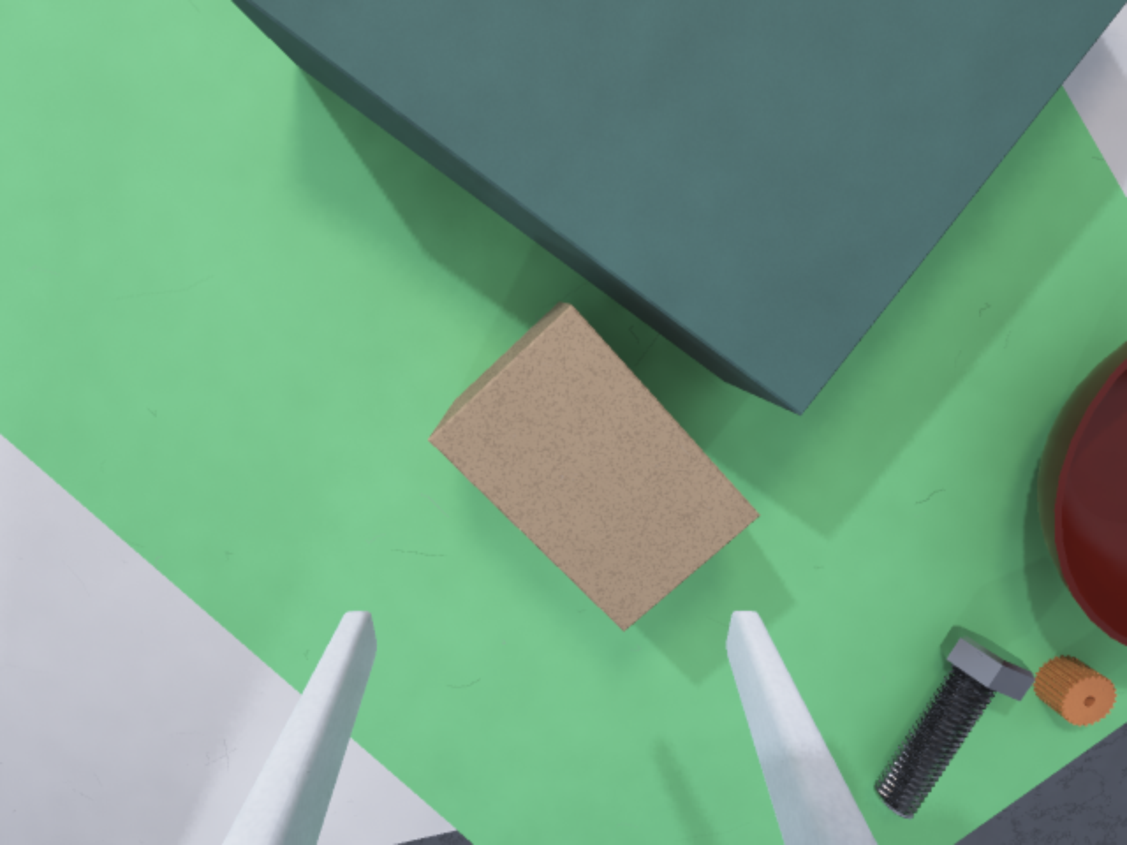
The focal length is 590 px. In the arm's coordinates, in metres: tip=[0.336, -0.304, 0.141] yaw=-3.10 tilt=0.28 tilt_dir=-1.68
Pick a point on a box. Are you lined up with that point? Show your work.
Box: at (592, 467)
Spot straight below the gripper: (543, 504)
Error right in the image ≈ 0.015 m
Error up in the image ≈ 0.011 m
Image right, in the arm's axes = (cos(yaw), sin(yaw)) = (cos(-3.10), sin(-3.10)) = (-0.999, -0.042)
Image up, in the arm's axes = (-sin(yaw), cos(yaw)) = (0.042, -0.999)
Move = error right * image right + error up * image up = 0.015 * (-0.999, -0.042) + 0.011 * (0.042, -0.999) = (-0.015, -0.012) m
New position = tip + move = (0.336, -0.304) + (-0.015, -0.012) = (0.321, -0.316) m
Length of the move = sqrt((-0.015)^2 + (-0.012)^2) = 0.019 m
Lined up (within 0.02 m)? 0.019 < 0.02, so yes
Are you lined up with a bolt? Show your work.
Bolt: at (950, 717)
Spot straight below the gripper: (543, 504)
Error right in the image ≈ 0.189 m
Error up in the image ≈ -0.125 m
Image right, in the arm's axes = (cos(yaw), sin(yaw)) = (cos(-3.10), sin(-3.10)) = (-0.999, -0.042)
Image up, in the arm's axes = (-sin(yaw), cos(yaw)) = (0.042, -0.999)
Move = error right * image right + error up * image up = 0.189 * (-0.999, -0.042) + (-0.125) * (0.042, -0.999) = (-0.194, 0.117) m
New position = tip + move = (0.336, -0.304) + (-0.194, 0.117) = (0.142, -0.187) m
Length of the move = sqrt((-0.194)^2 + 0.117^2) = 0.227 m
Lined up (within 0.02 m)? 0.227 >= 0.02, so no
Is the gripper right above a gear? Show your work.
Gear: at (1075, 690)
Spot straight below the gripper: (543, 504)
Error right in the image ≈ 0.253 m
Error up in the image ≈ -0.117 m
Image right, in the arm's axes = (cos(yaw), sin(yaw)) = (cos(-3.10), sin(-3.10)) = (-0.999, -0.042)
Image up, in the arm's axes = (-sin(yaw), cos(yaw)) = (0.042, -0.999)
Move = error right * image right + error up * image up = 0.253 * (-0.999, -0.042) + (-0.117) * (0.042, -0.999) = (-0.258, 0.106) m
New position = tip + move = (0.336, -0.304) + (-0.258, 0.106) = (0.078, -0.198) m
Length of the move = sqrt((-0.258)^2 + 0.106^2) = 0.279 m
Lined up (within 0.02 m)? 0.279 >= 0.02, so no
